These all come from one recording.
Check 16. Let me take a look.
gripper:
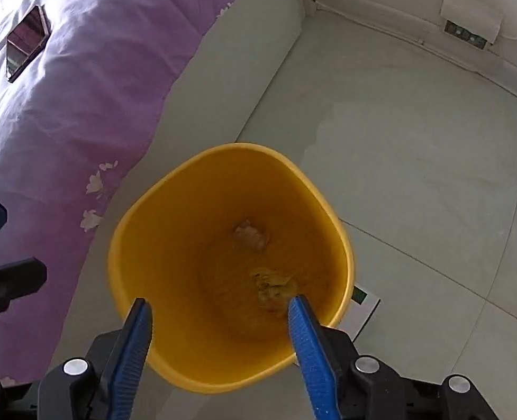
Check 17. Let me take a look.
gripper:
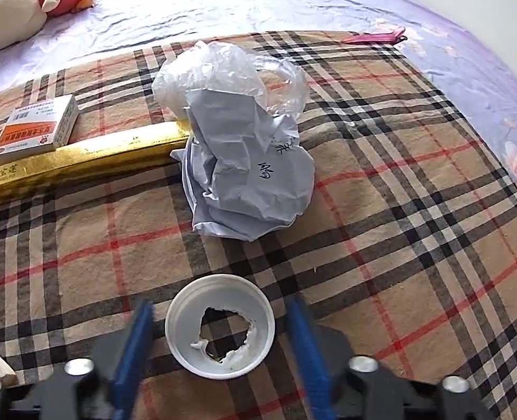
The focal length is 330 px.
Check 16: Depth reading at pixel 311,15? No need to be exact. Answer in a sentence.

Along the camera's viewing axis, pixel 311,15 is 77 cm out.

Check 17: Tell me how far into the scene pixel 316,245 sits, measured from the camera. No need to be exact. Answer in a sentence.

The z-distance from the camera to pixel 316,245 is 14 cm.

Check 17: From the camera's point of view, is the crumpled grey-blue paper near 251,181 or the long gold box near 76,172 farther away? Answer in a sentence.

Comparing the long gold box near 76,172 with the crumpled grey-blue paper near 251,181, the object at greater depth is the long gold box.

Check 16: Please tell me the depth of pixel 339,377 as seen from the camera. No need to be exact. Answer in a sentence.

The distance between the lens and pixel 339,377 is 7 cm.

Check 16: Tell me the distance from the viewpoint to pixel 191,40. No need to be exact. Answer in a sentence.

The photo places pixel 191,40 at a depth of 36 cm.

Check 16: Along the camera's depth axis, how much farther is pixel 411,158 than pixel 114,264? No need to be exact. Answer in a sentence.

The depth of pixel 411,158 exceeds that of pixel 114,264 by 34 cm.

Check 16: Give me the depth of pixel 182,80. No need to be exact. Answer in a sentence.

Pixel 182,80 lies at roughly 46 cm from the camera.

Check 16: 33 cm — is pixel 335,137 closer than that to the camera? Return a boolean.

False

